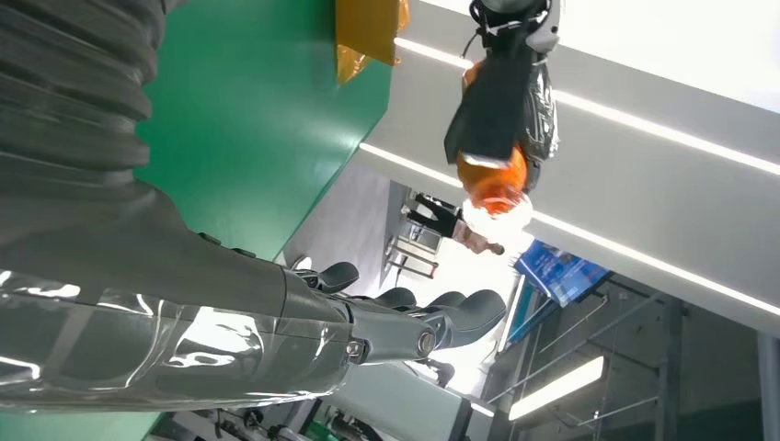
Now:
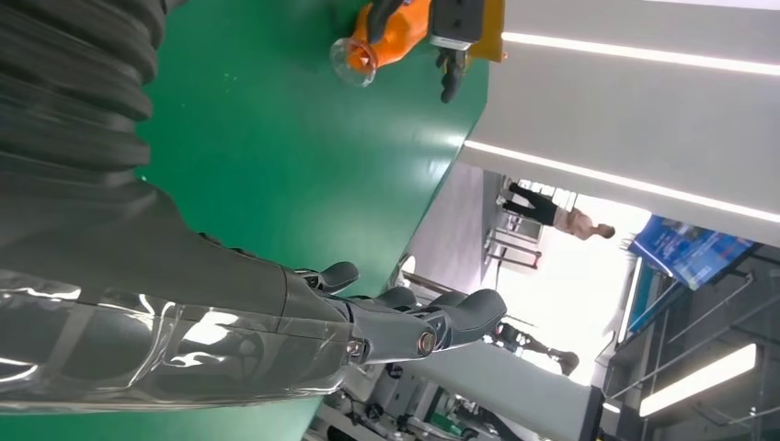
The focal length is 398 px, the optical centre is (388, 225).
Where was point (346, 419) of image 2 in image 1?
[212, 429]
